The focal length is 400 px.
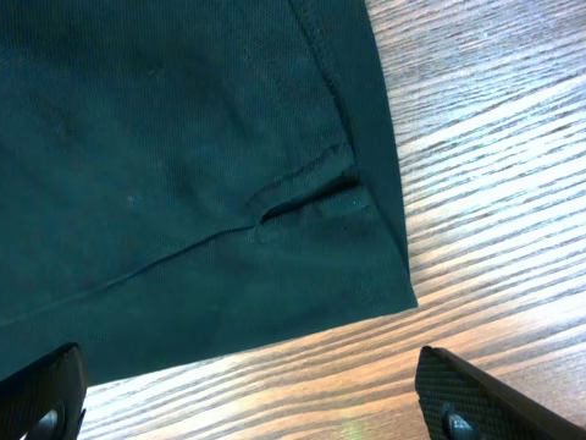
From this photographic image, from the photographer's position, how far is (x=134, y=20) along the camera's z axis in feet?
0.394

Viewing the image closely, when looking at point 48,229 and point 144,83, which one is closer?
point 144,83

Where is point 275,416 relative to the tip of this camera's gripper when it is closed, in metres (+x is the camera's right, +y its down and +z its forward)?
(-0.002, 0.074, 0.124)

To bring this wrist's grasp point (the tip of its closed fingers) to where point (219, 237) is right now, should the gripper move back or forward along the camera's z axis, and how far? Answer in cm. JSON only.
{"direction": "forward", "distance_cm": 6.6}

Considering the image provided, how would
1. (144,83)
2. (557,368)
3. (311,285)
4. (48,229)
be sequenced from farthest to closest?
1. (557,368)
2. (311,285)
3. (48,229)
4. (144,83)

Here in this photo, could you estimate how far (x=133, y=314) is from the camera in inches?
6.85

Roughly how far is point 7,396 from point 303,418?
0.188 m

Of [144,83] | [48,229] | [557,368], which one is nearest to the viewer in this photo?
[144,83]

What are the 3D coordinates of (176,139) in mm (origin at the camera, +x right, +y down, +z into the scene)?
(-42, -29, 140)

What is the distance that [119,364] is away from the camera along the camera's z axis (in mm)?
187

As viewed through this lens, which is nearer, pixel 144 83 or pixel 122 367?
pixel 144 83

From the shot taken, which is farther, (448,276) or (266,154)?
(448,276)

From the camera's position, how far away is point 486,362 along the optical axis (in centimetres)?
21.6

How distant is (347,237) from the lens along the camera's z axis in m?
0.168

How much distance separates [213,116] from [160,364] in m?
0.125

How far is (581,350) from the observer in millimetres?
219

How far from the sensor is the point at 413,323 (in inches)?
7.72

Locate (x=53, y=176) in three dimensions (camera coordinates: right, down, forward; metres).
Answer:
(-0.089, -0.016, 0.140)

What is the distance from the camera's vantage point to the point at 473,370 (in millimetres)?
81

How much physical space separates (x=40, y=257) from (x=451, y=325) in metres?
0.190

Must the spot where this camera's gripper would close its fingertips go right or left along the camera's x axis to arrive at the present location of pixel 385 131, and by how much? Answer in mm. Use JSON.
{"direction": "right", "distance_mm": 42}

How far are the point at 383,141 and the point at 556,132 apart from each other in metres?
0.066

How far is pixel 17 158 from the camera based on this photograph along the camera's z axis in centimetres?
13.5

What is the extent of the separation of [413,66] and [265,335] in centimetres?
13.0

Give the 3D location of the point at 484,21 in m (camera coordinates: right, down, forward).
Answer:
(0.063, -0.065, 0.135)

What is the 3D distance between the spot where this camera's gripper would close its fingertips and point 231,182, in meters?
0.076

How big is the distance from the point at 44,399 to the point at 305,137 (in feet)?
0.364
